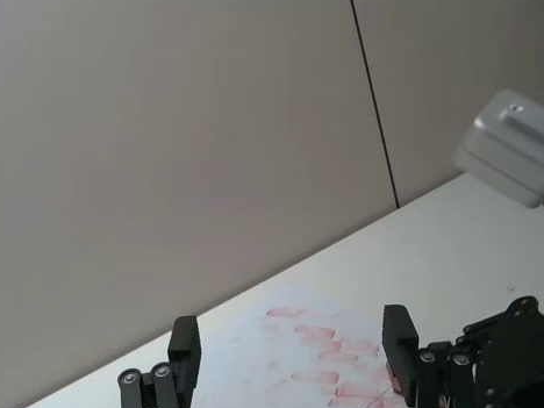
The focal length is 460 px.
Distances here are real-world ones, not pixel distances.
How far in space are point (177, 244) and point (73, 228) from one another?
106 mm

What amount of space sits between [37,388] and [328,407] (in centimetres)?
29.0

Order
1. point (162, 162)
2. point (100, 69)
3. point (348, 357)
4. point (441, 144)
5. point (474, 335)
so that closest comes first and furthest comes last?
point (474, 335)
point (348, 357)
point (100, 69)
point (162, 162)
point (441, 144)

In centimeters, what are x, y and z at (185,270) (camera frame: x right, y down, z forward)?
(-9.4, 7.1, 50.4)

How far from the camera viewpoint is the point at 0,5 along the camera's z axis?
375 mm

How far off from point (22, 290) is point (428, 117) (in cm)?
52.7

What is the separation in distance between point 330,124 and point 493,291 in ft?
0.836

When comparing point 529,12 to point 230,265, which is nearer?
point 230,265

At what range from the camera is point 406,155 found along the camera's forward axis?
619mm

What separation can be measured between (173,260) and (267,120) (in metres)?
0.186

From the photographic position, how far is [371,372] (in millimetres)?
373

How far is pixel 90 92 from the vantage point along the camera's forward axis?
16.63 inches

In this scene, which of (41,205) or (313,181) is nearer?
(41,205)

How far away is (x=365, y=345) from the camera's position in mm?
402

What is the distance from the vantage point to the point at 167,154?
1.538 feet

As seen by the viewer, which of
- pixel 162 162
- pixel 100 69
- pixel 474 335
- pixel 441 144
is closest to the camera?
pixel 474 335

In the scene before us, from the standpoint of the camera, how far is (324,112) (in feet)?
1.790

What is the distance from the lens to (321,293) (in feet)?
1.601

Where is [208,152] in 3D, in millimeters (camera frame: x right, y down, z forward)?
(-68, -55, 489)

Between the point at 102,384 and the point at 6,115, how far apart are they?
10.42 inches

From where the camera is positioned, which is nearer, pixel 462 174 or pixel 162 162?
pixel 162 162

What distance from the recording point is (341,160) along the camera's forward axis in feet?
1.873

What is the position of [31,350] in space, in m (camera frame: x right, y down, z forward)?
(-0.231, 0.140, 0.445)
